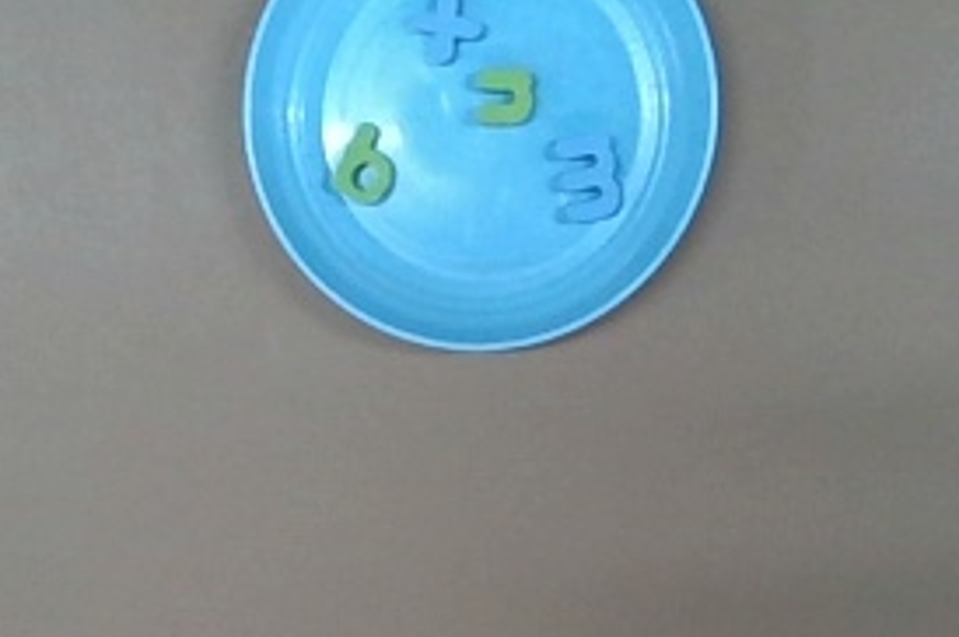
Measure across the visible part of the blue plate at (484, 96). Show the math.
Real span ≈ 19.9 cm
Edges: (246, 106), (715, 106)
Apparent span = 715 - 246 = 469 px
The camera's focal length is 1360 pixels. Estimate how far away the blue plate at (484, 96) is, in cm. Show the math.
Distance from the camera = focal length × real span / apparent span = 1360 × 19.9 / 469 = 57.7 cm
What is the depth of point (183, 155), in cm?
60.4
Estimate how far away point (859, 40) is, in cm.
58.1
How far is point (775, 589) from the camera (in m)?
0.62
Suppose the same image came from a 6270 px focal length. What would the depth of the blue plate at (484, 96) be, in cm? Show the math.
Distance from the camera = focal length × real span / apparent span = 6270 × 19.9 / 469 = 266.0 cm
